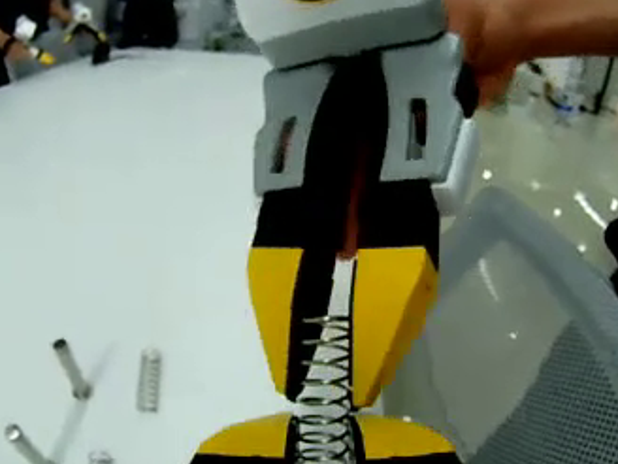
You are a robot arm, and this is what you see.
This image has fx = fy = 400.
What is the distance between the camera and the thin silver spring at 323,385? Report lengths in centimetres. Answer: Approx. 11.2 cm.
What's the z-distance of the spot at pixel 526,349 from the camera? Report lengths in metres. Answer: Approx. 0.248 m.
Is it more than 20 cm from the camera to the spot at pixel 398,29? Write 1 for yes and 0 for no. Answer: 0
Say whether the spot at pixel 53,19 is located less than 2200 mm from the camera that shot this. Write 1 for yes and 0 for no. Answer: 1
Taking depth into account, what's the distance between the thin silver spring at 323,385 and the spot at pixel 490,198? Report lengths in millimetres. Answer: Approx. 262 mm.
